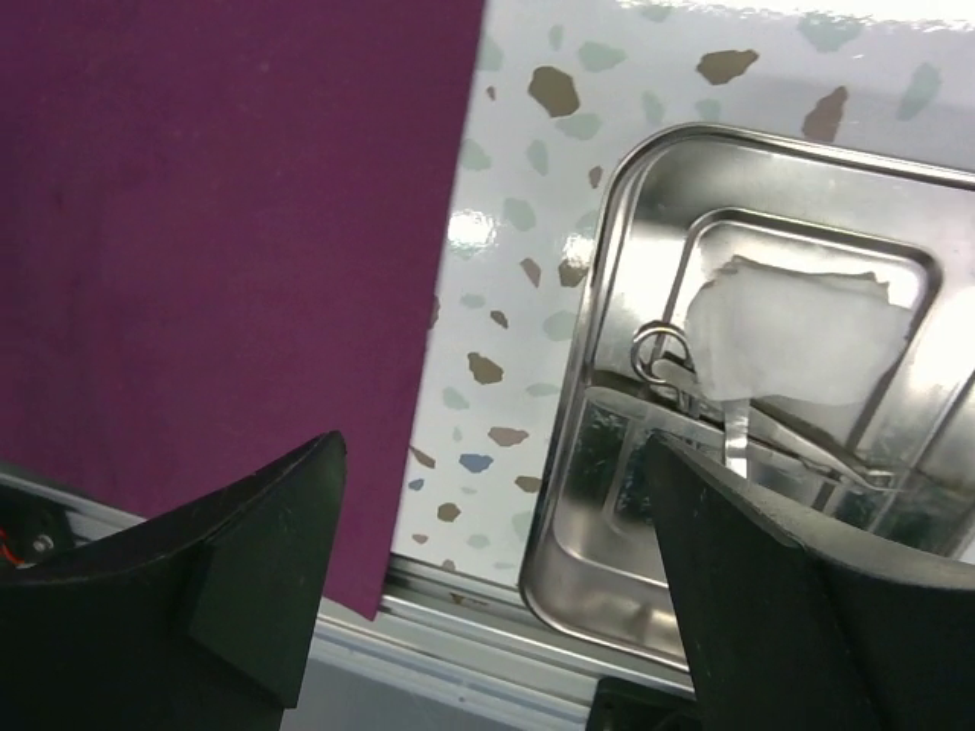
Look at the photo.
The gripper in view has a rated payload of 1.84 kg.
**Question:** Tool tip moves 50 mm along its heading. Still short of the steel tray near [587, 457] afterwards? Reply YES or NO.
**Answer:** YES.

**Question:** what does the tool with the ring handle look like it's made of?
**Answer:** It looks like shiny metal.

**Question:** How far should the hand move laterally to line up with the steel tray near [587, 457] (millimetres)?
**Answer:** right: 45

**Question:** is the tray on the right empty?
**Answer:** No, there's a white pad and some tools in it.

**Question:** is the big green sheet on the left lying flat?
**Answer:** It's dark purple, not green

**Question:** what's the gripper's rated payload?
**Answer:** It's rated for 1.84 kg.

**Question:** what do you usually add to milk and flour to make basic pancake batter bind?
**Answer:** Eggs

